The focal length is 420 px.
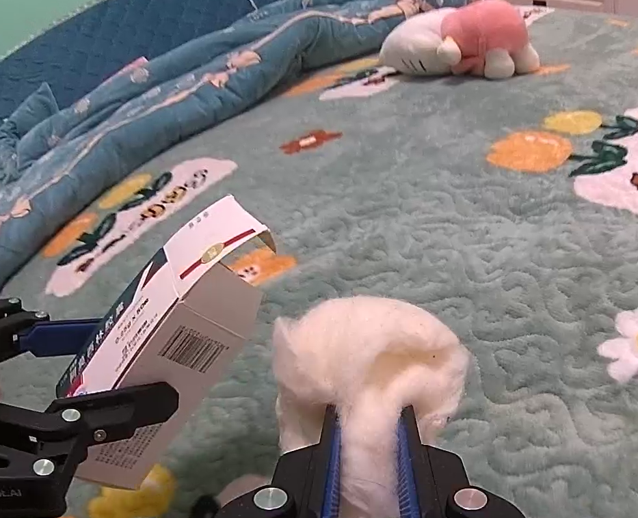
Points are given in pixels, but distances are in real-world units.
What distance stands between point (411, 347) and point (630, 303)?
18.9cm

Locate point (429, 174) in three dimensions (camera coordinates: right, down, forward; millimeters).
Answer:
(107, -86, 405)

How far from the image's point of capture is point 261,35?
1149 mm

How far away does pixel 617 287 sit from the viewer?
0.746 ft

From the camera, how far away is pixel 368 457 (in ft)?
0.344

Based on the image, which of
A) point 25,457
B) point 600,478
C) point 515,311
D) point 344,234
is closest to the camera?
point 25,457

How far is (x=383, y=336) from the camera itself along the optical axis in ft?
0.426

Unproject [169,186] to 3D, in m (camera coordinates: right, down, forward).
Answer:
(-0.238, -0.118, 0.636)

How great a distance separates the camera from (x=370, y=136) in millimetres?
537

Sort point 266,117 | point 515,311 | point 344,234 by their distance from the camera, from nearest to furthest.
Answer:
point 515,311 < point 344,234 < point 266,117

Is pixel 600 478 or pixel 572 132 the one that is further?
pixel 572 132

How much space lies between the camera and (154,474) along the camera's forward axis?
24.5cm

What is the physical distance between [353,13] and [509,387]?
103.6 centimetres

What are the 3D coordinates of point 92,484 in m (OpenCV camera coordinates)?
(-0.180, 0.164, 0.256)

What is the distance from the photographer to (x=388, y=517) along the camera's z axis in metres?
0.101

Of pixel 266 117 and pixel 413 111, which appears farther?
pixel 266 117

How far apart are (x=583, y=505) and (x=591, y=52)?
783 millimetres

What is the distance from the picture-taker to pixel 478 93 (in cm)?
54.2

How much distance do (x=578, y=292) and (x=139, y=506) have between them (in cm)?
32.5

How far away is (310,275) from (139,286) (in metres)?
0.185

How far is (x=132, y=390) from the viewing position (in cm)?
14.5

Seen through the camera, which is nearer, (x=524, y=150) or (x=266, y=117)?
(x=524, y=150)

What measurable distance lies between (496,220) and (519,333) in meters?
0.119
